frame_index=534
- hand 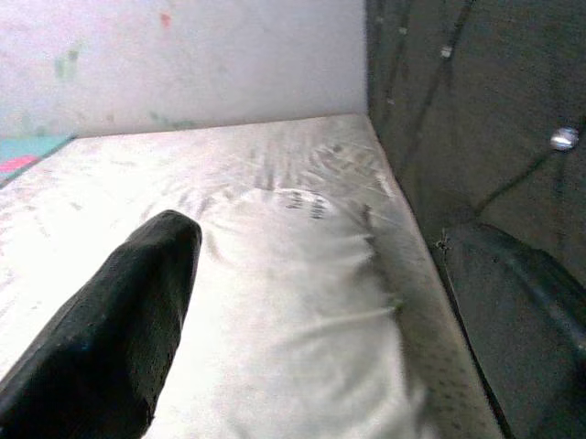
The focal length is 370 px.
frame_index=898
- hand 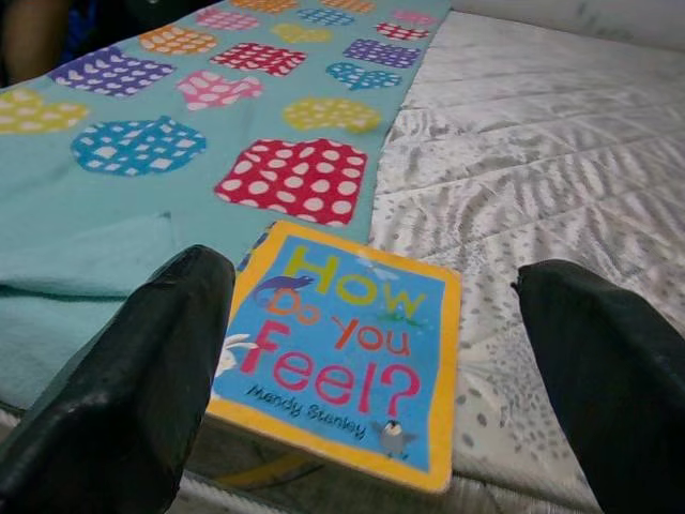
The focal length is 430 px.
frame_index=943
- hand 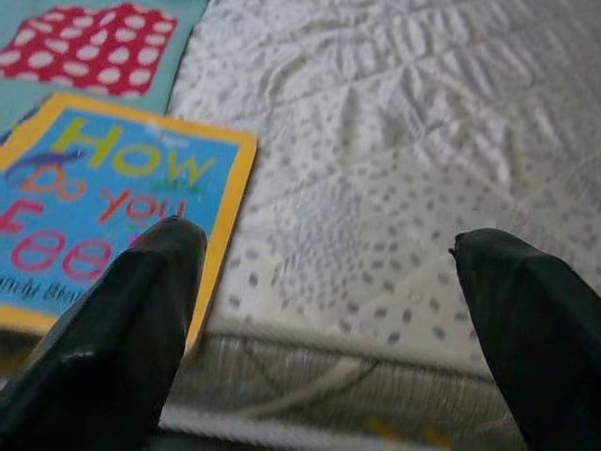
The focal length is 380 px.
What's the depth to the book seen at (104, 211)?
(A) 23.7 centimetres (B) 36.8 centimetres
A
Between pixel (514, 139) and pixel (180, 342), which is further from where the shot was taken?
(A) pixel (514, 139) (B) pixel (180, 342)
A
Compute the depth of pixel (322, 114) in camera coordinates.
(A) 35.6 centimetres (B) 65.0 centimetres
A
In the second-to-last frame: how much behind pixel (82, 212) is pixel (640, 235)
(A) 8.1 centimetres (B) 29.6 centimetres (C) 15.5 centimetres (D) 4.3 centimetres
A
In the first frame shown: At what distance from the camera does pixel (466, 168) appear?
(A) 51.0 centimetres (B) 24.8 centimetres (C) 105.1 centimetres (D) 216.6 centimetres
A
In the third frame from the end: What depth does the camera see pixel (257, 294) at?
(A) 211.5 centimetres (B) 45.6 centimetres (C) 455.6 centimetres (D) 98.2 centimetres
B
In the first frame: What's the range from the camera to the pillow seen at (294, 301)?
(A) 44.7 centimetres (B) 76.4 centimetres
A
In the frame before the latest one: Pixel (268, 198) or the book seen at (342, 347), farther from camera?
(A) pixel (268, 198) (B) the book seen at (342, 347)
A
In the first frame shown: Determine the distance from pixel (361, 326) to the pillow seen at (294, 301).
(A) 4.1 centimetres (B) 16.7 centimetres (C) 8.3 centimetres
C
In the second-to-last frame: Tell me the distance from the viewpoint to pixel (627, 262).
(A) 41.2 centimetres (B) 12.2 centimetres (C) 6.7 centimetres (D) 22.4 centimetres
A
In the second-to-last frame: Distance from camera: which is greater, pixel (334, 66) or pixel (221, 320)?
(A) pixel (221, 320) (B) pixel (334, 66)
B
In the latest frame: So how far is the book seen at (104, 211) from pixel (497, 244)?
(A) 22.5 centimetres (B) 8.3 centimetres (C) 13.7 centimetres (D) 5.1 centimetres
A
